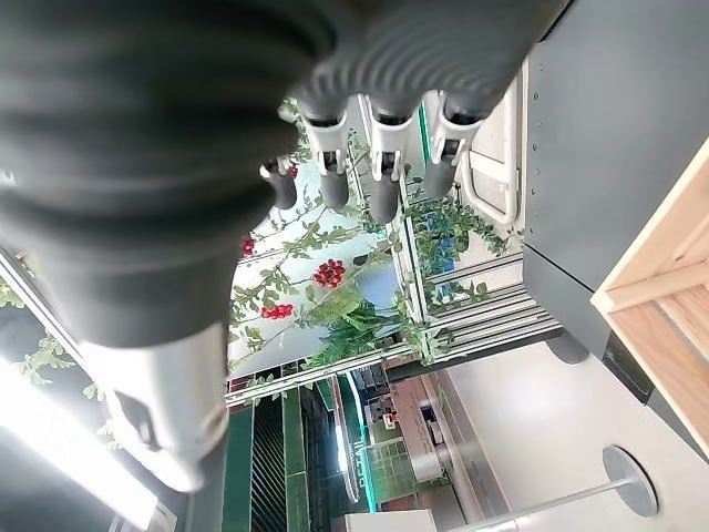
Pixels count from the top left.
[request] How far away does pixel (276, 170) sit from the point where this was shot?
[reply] 181 mm
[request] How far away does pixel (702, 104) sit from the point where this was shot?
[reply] 391 mm
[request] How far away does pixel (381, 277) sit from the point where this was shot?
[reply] 1128 mm
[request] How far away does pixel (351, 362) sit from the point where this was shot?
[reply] 1196 mm
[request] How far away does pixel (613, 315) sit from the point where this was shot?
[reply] 458 mm
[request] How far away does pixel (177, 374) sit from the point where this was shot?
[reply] 63 mm
